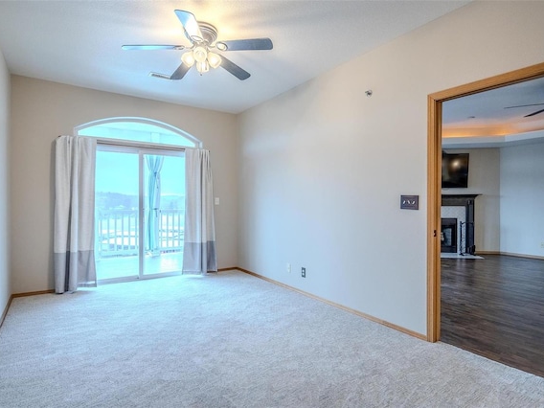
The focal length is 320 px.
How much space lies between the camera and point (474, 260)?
6608 mm

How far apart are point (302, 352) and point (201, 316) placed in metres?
1.30

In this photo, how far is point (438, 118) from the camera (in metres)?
2.80

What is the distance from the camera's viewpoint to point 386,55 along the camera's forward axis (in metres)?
3.16

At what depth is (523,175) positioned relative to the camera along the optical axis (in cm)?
697

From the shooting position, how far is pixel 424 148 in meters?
2.82

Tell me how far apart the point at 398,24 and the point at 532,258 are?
6492 mm

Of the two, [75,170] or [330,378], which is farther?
[75,170]

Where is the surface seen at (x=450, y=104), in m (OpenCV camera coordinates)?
(3.01, -1.67, 5.32)

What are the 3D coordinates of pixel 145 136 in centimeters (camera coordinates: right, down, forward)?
(-203, -108, 508)

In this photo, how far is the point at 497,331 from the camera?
9.66 feet

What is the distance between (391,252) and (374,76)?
5.94ft

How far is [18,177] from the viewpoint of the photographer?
4.07 m

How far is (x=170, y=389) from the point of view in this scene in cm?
208

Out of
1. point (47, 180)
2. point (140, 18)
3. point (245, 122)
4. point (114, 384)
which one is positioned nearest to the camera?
point (114, 384)

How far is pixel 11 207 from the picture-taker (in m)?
4.01

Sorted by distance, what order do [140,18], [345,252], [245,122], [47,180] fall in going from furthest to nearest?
[245,122], [47,180], [345,252], [140,18]

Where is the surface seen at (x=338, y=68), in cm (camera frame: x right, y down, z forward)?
(77, -157, 367)

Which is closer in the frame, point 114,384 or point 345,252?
point 114,384

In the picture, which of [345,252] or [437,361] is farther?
[345,252]

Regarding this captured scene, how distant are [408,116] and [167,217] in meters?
4.01

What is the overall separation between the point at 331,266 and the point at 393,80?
2.13 meters
